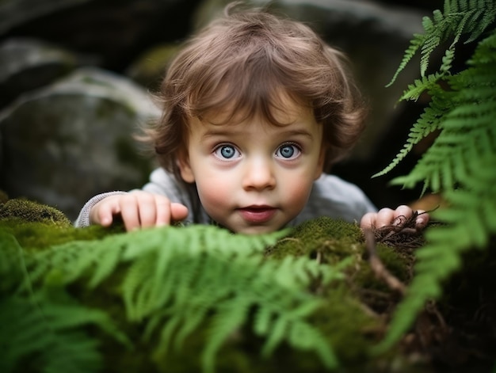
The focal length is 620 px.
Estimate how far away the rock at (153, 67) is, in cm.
140.7
